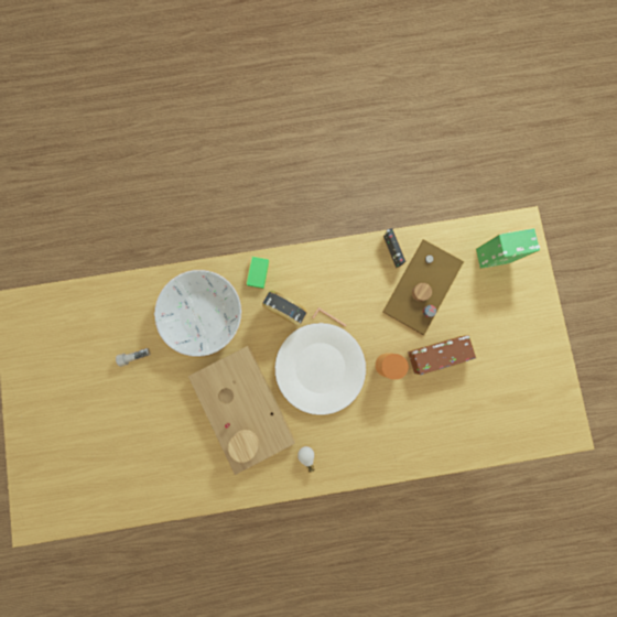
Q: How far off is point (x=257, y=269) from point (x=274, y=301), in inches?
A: 4 in
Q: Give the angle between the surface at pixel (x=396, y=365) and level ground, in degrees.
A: 0 degrees
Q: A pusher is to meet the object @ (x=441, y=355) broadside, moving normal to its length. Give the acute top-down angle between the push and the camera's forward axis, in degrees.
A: 16 degrees
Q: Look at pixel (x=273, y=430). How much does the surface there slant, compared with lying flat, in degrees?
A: 0 degrees
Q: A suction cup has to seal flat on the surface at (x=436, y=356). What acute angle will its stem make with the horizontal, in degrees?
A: 90 degrees
